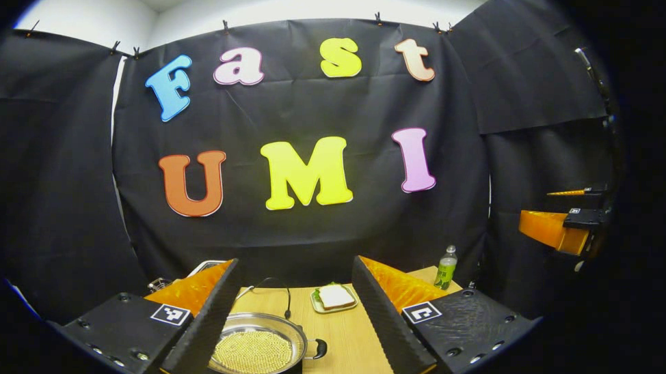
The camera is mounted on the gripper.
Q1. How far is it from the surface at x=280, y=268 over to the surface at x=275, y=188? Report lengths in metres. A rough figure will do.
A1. approximately 0.38 metres

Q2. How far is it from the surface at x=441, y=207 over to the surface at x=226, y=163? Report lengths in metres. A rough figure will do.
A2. approximately 0.93 metres

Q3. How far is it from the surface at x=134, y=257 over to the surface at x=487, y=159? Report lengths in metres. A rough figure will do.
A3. approximately 1.75 metres

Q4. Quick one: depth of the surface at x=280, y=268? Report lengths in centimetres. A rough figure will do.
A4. approximately 82 centimetres

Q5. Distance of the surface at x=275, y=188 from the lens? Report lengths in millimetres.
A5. approximately 801 millimetres

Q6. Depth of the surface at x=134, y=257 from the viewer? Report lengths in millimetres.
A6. approximately 631 millimetres

